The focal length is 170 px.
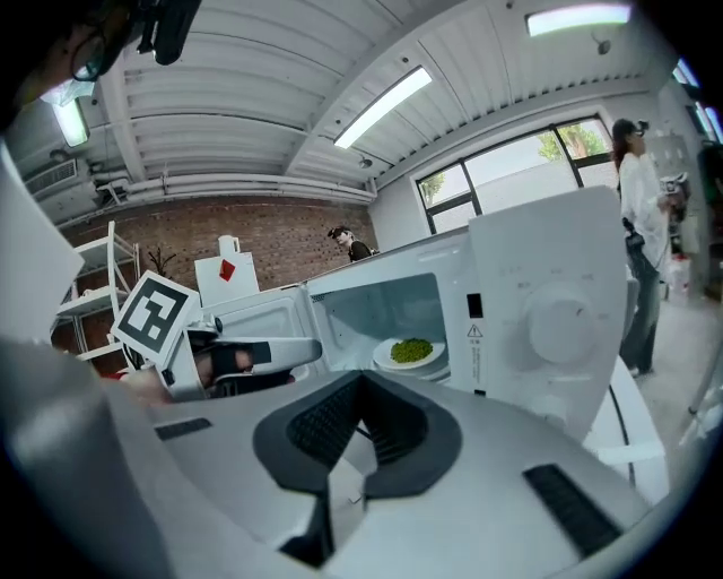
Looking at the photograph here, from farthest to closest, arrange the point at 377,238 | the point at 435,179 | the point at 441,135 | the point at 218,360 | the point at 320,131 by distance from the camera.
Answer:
the point at 377,238 → the point at 435,179 → the point at 441,135 → the point at 320,131 → the point at 218,360

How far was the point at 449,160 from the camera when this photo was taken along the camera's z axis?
2.074 meters

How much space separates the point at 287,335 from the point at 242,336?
0.077m

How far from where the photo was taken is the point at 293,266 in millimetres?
2201

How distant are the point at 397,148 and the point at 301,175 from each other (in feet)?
4.900

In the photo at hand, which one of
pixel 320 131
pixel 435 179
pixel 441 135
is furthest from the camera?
pixel 435 179

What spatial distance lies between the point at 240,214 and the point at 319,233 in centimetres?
114.6

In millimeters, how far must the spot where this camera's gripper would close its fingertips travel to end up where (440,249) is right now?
109

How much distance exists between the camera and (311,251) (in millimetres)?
2410

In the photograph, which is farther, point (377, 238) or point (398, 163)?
point (377, 238)

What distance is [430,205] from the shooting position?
101.51 inches

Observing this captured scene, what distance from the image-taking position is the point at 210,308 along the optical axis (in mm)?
214

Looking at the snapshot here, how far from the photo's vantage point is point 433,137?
1891 millimetres

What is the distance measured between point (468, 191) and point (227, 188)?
10.450 feet

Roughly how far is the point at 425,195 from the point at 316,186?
1.770 metres

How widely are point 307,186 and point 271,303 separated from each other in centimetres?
243.0

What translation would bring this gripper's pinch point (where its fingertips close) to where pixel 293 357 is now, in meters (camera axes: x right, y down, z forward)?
(-0.061, 0.020, 0.051)

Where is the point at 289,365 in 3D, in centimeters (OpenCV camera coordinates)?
(-7.0, 7.9, 15.2)

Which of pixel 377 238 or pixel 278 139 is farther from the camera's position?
pixel 377 238

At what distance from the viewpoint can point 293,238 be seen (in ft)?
7.334

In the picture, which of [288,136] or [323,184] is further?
[323,184]

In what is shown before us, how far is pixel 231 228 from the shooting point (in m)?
1.700

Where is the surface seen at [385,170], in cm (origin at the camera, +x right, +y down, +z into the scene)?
(43.5, -203.5, 265.3)

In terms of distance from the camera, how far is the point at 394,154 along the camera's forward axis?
2.232 m

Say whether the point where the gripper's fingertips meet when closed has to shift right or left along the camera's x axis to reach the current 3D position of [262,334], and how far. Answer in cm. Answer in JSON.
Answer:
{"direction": "left", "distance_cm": 16.0}

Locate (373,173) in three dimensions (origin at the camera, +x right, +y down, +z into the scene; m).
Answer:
(0.219, -1.994, 2.709)

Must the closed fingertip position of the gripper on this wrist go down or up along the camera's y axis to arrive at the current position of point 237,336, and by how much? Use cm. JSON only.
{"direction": "down", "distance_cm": 3.0}
